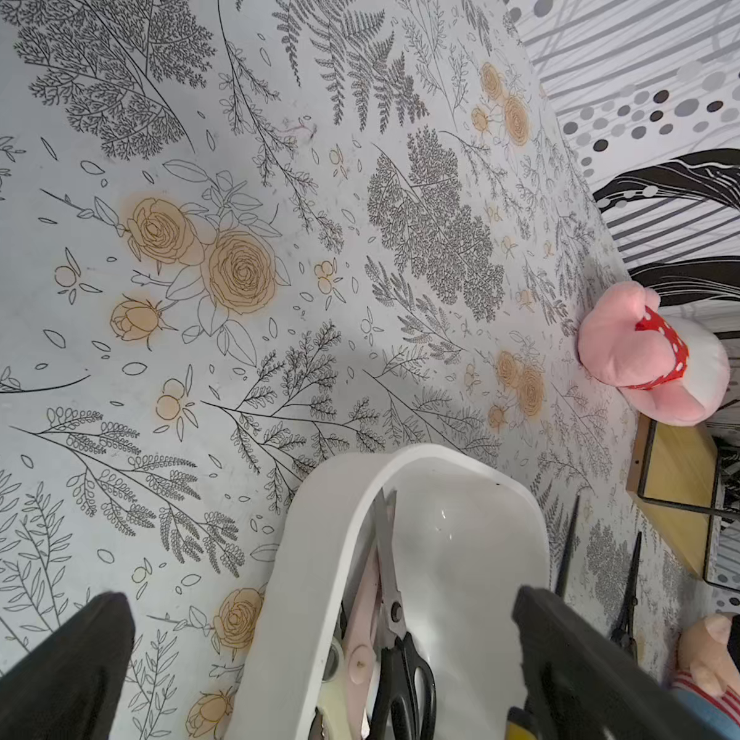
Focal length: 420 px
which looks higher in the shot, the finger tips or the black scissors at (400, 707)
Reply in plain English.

In the shot, the finger tips appear higher than the black scissors at (400, 707).

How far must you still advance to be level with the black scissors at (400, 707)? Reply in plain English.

It's 2.5 in.

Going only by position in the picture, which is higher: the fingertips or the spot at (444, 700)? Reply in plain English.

In the picture, the fingertips appear higher than the spot at (444, 700).

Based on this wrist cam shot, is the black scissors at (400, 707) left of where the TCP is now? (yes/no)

No

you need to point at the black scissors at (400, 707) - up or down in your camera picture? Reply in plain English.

Nudge it down.

